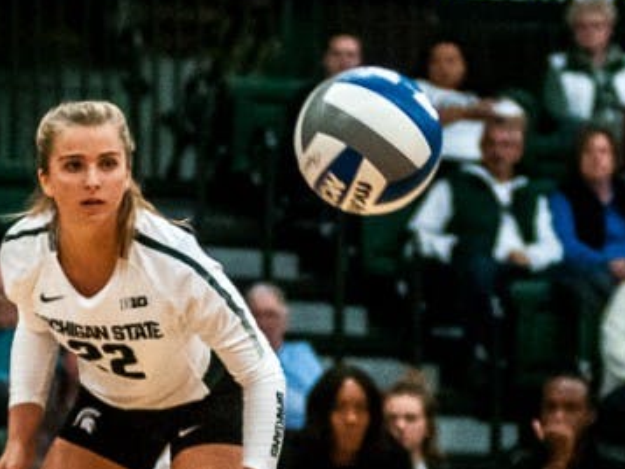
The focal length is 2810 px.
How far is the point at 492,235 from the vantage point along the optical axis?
12.8m

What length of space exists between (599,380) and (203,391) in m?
6.16

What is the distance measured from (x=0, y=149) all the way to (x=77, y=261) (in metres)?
8.78

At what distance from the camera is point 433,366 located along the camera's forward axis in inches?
515

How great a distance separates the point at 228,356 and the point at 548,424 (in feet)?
15.3

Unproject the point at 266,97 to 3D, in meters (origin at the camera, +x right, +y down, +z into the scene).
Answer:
(-0.22, -0.67, 13.83)

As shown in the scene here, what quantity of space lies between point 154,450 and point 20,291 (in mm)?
476

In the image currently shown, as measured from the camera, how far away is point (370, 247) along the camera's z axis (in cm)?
1318

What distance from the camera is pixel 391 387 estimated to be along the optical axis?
1147 centimetres

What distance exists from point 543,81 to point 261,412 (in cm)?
935

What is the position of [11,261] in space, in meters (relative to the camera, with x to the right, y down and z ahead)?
(-0.69, 0.06, 6.41)

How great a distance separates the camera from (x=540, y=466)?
35.8ft

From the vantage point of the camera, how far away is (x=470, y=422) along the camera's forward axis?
42.1 ft

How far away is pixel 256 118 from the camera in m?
13.8

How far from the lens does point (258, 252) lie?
13.9 meters

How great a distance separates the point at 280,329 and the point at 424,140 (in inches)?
145

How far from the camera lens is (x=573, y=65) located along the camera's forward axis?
1421 centimetres

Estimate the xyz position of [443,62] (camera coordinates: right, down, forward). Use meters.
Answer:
(0.64, -0.83, 13.64)

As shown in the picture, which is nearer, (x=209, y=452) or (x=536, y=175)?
(x=209, y=452)
